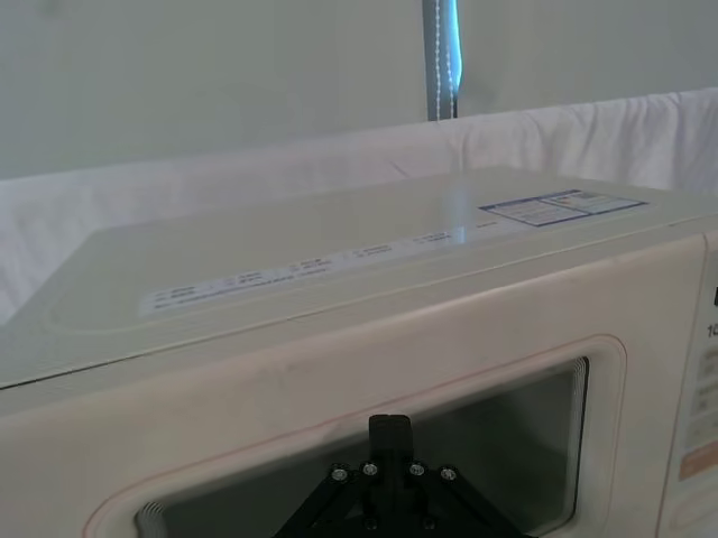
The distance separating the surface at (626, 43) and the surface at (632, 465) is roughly 0.896 m.
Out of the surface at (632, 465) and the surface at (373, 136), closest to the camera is the surface at (632, 465).
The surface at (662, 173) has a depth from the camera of 0.668 m.
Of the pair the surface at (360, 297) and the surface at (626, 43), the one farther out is the surface at (626, 43).
